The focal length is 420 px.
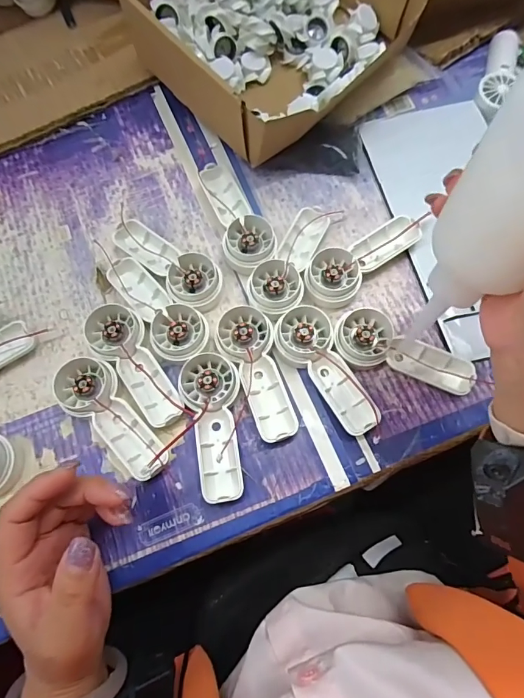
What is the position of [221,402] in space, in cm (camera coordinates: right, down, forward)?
(-3.1, 4.2, 32.7)

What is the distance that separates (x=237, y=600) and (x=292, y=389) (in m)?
0.212

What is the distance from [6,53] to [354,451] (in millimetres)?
571

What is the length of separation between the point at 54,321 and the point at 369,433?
284 mm

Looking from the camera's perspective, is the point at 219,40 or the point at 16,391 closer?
the point at 16,391

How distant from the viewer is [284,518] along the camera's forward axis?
31.3cm

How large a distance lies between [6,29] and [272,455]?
0.573 m

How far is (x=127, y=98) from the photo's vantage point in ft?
1.472

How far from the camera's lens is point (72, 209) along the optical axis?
40.9 centimetres

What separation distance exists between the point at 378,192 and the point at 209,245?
17.0 centimetres

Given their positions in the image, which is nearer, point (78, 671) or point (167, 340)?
point (78, 671)

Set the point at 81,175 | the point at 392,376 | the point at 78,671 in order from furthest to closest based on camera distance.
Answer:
the point at 81,175 → the point at 392,376 → the point at 78,671

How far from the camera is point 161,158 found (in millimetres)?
417

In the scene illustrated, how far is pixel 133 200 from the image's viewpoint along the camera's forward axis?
0.406m

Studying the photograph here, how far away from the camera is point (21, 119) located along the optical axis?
436 millimetres

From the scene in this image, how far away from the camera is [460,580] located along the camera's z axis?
1.203 ft

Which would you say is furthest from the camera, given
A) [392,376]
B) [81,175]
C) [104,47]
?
[104,47]

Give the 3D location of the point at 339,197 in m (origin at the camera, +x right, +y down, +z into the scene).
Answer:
(0.075, -0.146, 0.407)

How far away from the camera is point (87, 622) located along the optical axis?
0.225m

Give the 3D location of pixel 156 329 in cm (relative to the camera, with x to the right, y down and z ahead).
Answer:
(-8.7, -1.6, 34.5)

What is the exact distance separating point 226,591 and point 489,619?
23.3cm

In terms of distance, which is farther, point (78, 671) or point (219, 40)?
point (219, 40)

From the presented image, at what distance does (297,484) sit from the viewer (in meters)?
0.318
